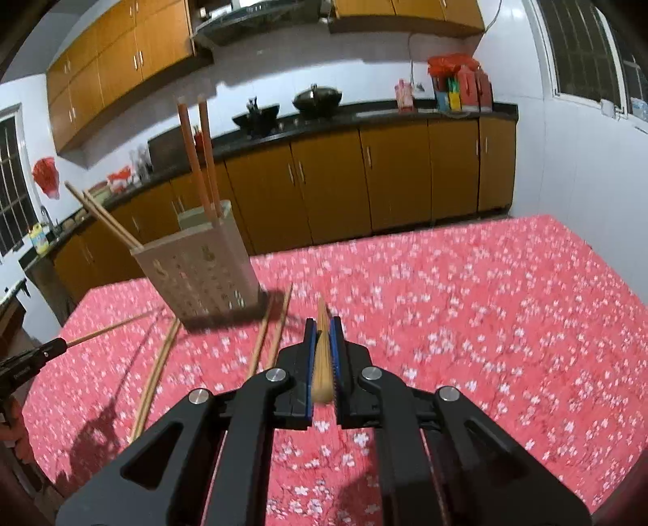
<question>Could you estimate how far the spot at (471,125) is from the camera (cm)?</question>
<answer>About 115.0 cm.</answer>
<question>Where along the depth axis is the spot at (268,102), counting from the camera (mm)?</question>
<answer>About 1498 mm.</answer>
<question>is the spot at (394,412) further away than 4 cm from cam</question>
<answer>Yes.</answer>
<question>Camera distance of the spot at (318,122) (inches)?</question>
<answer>About 50.0 in.</answer>
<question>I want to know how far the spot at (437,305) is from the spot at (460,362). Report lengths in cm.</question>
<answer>About 8.3 cm.</answer>
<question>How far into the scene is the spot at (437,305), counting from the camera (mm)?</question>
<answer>About 273 mm.</answer>
